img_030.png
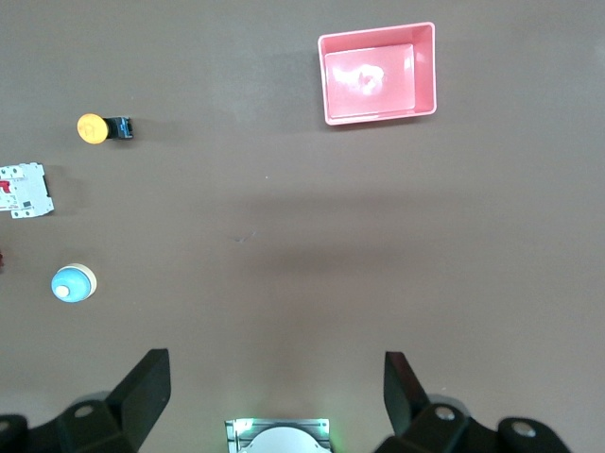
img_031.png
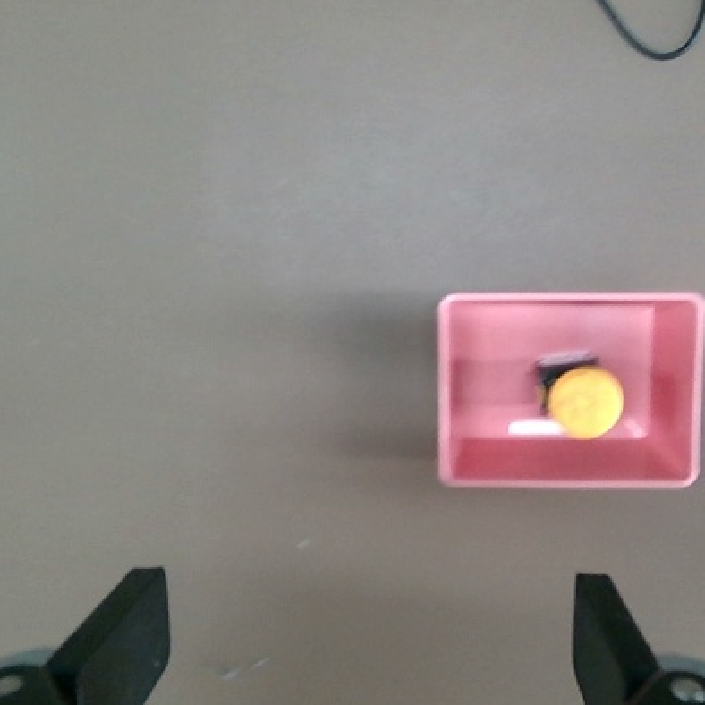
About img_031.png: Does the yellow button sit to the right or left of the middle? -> right
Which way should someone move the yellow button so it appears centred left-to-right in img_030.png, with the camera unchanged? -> right
